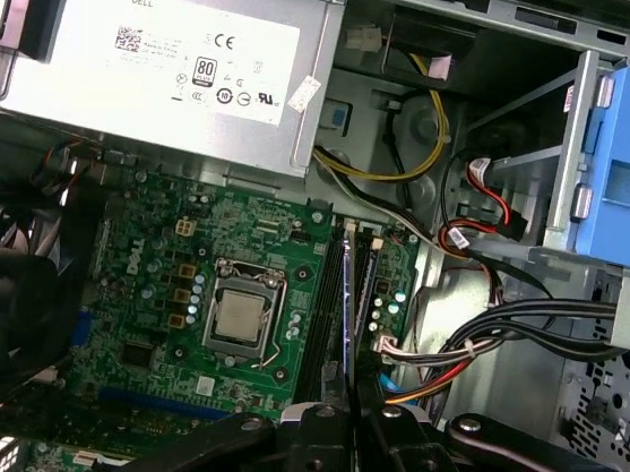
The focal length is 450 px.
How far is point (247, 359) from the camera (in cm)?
32.2
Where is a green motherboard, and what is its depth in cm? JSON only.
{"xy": [212, 276], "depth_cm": 32.4}
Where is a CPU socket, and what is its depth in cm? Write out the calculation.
Location: (249, 291)
Opposite edges: (235, 357), (253, 265)
Span in the image = √((253 − 235)² + (357 − 265)²) = 94 px
Physical span ≈ 6.7 cm
Distance = focal length × physical span ÷ span in the image = 450 × 6.7 ÷ 94 = 32.1 cm
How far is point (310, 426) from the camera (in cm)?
10.6
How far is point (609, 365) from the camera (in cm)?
32.0
